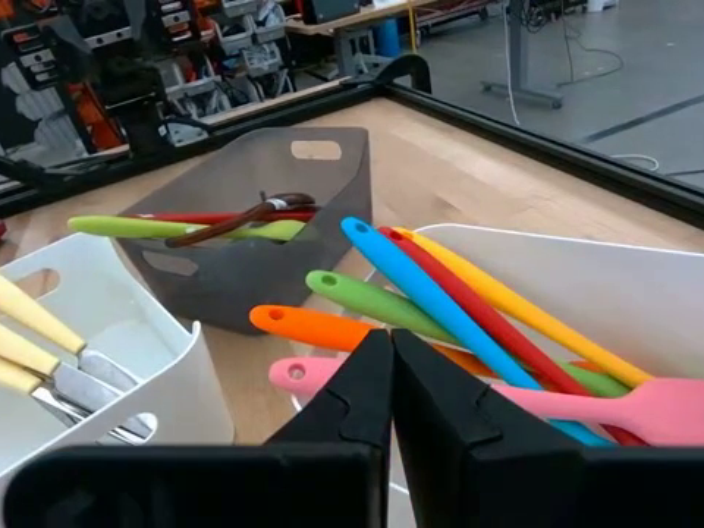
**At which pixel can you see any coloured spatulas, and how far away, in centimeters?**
(456, 314), 20.6 cm

